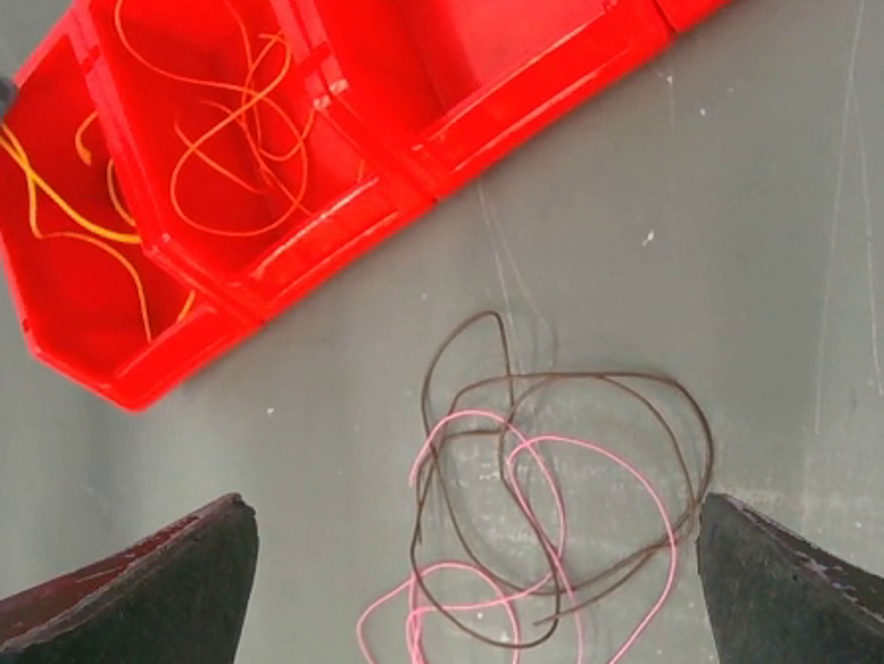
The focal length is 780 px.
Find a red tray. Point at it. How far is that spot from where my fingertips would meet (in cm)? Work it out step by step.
Where the fingertips would meet: at (476, 512), depth ≈ 14.9 cm
Red tray: at (448, 38), depth ≈ 37.1 cm
Forward = object depth − fingertip depth = 37.1 − 14.9 = 22.2 cm
Right of the fingertips ≈ -1.9 cm
Down from the fingertips ≈ -19.7 cm
Total distance = √(forward² + right² + down²) = √(22.2² + (-1.9)² + (-19.7)²) = 29.7 cm
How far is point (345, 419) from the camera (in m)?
0.421
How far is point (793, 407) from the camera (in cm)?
30.8
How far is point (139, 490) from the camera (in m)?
0.511
